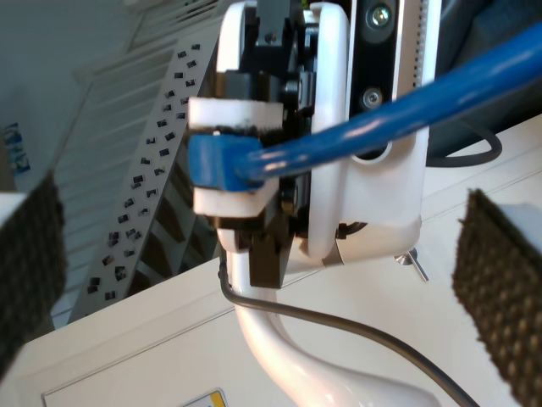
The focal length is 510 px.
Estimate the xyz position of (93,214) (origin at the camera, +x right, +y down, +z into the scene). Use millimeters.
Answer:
(-1152, 83, 3253)

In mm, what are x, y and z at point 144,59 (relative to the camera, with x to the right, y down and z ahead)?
(-924, -987, 3610)

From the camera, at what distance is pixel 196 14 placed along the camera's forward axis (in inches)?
145.29

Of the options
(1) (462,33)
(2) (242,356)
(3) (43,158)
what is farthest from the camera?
(3) (43,158)

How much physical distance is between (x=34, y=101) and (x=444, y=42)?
3258 mm

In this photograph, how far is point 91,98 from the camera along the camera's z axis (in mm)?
3550

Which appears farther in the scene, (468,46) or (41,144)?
(41,144)

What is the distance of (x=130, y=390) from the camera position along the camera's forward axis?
4.770 ft

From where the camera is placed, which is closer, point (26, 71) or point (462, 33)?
point (462, 33)

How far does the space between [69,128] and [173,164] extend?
88.0cm

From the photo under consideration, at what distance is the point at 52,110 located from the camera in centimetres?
354.8

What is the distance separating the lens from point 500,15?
1010 mm

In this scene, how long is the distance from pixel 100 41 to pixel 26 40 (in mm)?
563

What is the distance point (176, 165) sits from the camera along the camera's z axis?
3.191 meters

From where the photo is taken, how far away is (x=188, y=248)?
11.219 feet

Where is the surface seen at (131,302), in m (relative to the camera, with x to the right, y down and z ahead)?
(-0.442, 0.306, 1.577)

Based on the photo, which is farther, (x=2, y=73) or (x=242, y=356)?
(x=2, y=73)

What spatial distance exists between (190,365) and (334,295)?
46.4cm

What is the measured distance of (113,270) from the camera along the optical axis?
2.827 m

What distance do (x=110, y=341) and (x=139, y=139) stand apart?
82.30 inches

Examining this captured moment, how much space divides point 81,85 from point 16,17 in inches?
33.95

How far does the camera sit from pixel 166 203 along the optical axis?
310.9 centimetres

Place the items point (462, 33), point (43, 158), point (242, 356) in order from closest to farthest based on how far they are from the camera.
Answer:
point (462, 33) → point (242, 356) → point (43, 158)
